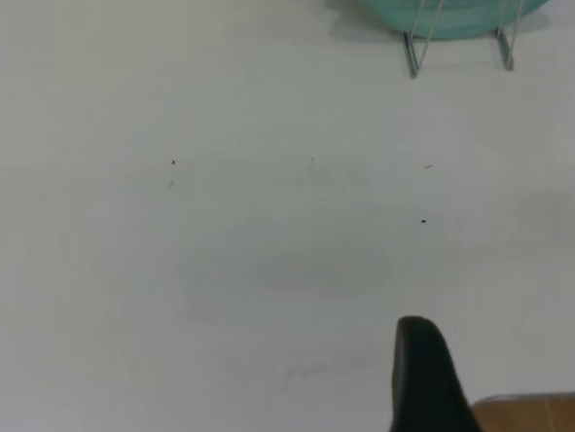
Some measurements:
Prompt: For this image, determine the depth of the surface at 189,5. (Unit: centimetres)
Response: 58.6

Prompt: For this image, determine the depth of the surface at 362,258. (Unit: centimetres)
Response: 45.4

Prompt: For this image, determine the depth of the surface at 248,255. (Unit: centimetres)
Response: 46.0

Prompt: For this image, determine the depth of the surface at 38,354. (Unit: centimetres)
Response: 43.3

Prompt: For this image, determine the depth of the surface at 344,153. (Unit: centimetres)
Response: 49.9

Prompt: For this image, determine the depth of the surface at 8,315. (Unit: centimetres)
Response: 44.8

